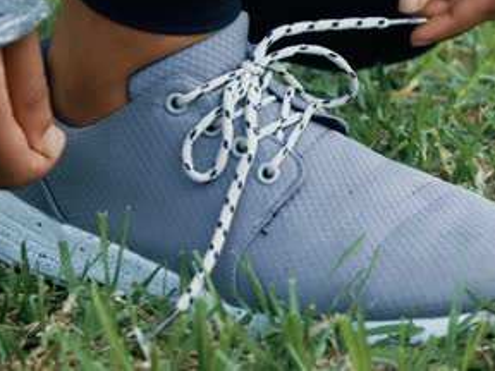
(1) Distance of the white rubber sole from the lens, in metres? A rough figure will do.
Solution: 0.88 metres
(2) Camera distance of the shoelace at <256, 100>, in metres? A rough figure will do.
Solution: 0.88 metres
